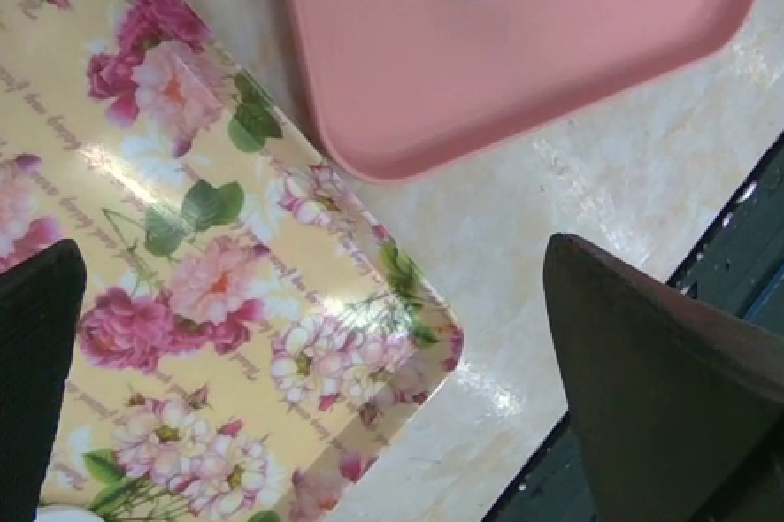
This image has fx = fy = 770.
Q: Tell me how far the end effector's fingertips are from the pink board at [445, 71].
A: ~15.6 cm
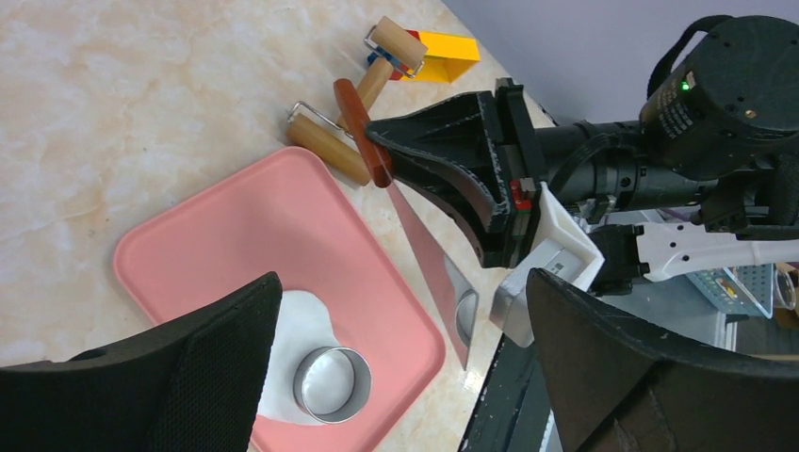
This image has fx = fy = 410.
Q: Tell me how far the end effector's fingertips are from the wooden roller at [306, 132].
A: ~33.0 cm
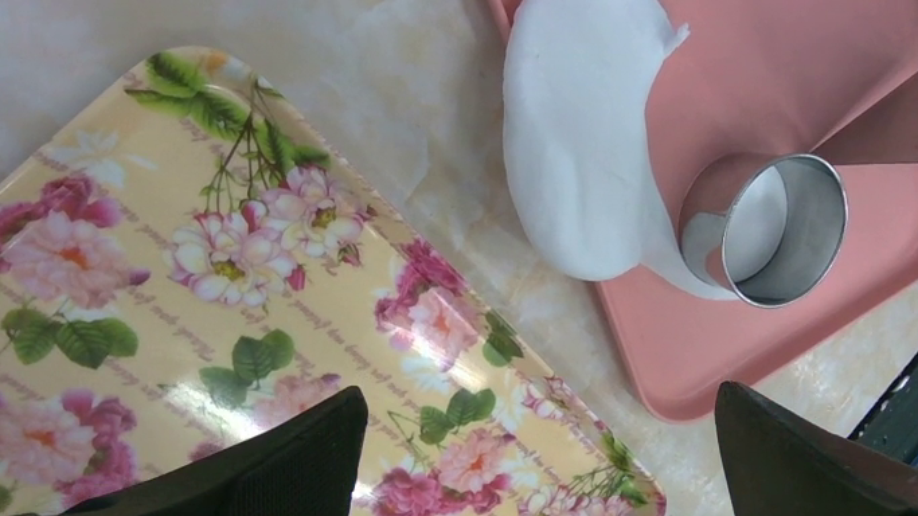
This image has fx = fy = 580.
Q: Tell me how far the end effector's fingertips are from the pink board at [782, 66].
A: ~21.7 cm
